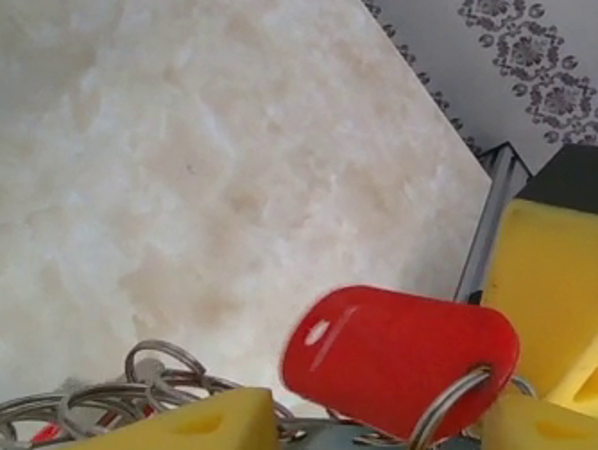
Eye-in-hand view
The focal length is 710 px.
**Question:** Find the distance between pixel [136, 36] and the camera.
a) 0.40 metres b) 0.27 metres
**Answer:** a

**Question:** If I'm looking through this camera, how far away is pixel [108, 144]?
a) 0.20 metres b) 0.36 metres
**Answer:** b

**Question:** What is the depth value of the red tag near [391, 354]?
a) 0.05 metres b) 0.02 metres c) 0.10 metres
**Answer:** c

